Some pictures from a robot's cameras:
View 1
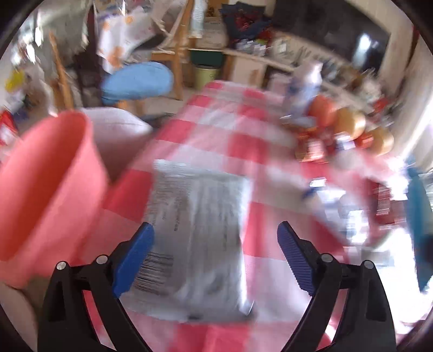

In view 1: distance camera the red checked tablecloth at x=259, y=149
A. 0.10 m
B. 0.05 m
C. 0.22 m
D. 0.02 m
C. 0.22 m
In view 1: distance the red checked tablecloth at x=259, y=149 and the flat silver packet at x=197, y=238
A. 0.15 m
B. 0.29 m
A. 0.15 m
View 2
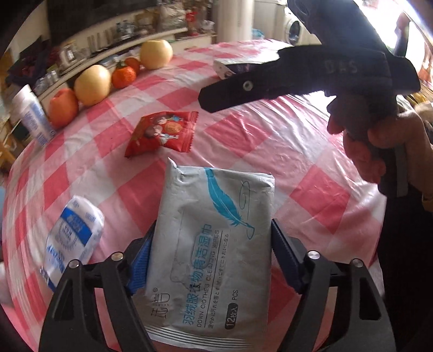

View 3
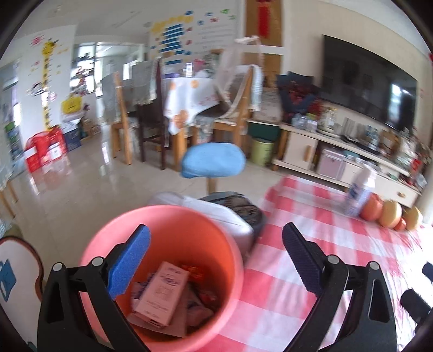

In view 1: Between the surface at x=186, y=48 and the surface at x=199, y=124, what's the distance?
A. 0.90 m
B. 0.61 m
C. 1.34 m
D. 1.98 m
C. 1.34 m
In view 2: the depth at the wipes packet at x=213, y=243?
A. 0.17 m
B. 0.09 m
B. 0.09 m
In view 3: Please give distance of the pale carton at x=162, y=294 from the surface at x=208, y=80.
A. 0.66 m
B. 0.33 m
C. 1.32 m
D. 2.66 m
C. 1.32 m
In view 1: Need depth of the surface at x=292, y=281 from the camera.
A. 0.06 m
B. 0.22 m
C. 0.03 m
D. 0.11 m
D. 0.11 m
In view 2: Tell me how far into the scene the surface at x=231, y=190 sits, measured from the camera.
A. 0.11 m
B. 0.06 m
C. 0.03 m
A. 0.11 m
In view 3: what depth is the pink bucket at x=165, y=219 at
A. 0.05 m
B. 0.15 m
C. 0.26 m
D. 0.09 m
C. 0.26 m
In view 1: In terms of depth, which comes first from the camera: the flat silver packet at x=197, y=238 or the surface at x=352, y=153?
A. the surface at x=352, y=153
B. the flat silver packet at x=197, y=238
B. the flat silver packet at x=197, y=238
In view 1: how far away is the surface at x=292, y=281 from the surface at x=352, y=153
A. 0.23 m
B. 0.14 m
A. 0.23 m
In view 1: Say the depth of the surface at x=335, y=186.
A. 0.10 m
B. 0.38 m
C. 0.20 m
C. 0.20 m
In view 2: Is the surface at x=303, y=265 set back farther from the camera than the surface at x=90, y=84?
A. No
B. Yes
A. No
